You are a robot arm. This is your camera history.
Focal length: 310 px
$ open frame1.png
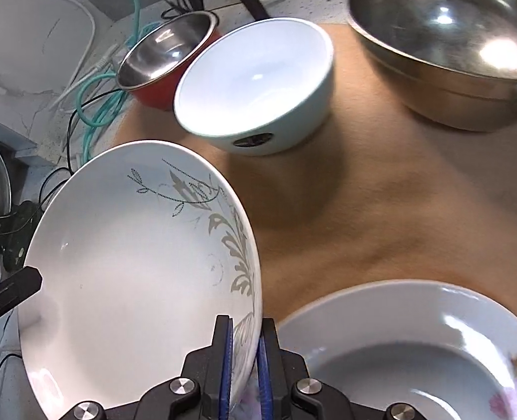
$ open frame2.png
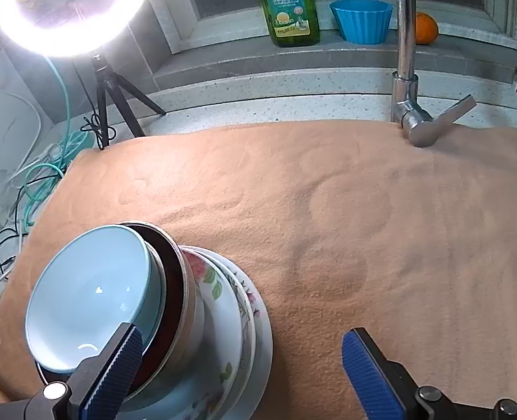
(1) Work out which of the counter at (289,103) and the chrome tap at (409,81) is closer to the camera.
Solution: The chrome tap
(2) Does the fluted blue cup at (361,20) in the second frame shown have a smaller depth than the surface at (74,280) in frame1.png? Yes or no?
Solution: No
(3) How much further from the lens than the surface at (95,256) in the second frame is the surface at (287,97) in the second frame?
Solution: 340mm
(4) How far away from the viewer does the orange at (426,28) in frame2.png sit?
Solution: 401mm
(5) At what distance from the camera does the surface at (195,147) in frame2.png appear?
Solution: 436mm
